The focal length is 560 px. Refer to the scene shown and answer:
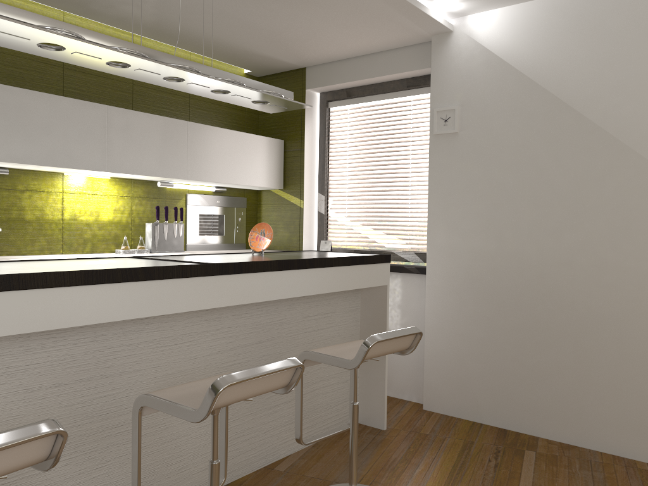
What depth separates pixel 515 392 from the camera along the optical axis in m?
3.63

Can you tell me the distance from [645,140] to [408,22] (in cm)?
163

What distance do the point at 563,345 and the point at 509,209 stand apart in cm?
91

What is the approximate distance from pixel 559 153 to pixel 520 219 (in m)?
0.47

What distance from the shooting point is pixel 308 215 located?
193 inches

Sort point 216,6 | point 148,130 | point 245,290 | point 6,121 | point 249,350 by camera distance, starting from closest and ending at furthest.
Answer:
1. point 245,290
2. point 249,350
3. point 6,121
4. point 216,6
5. point 148,130

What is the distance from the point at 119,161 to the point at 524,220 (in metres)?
2.66

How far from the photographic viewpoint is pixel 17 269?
2.02 meters

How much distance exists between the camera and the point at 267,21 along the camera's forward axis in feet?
12.3

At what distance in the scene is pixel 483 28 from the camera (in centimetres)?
374

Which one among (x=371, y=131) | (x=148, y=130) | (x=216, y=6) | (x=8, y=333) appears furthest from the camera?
(x=371, y=131)

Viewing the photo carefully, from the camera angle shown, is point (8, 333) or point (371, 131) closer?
point (8, 333)

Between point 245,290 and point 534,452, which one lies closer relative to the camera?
point 245,290

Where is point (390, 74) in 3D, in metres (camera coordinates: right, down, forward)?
(0.51, -1.29, 4.31)

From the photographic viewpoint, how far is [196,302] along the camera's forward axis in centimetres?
237

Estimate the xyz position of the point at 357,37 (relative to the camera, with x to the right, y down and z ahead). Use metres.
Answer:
(0.24, -1.48, 4.02)

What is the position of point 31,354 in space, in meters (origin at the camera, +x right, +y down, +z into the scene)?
(-1.06, 0.41, 2.04)

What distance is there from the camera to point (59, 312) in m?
1.91

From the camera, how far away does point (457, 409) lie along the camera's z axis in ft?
12.7

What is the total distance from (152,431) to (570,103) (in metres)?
2.96

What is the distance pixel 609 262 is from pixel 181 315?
2.44m

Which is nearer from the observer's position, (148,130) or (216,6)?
(216,6)

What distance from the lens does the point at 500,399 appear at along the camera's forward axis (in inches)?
145
